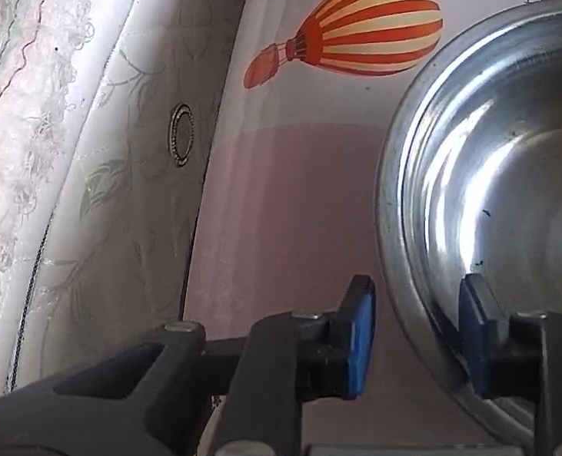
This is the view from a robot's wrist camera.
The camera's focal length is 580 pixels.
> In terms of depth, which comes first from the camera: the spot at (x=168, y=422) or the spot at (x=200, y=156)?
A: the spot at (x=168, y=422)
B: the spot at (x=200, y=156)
A
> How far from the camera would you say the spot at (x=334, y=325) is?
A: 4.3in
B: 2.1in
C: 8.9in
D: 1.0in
A
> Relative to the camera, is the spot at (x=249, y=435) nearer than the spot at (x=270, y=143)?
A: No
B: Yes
B
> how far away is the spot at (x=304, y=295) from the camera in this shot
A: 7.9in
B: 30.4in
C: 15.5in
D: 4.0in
A
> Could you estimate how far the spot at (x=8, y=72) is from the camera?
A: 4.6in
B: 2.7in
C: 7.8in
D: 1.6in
C
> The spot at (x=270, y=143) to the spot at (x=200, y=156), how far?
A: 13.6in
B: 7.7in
B
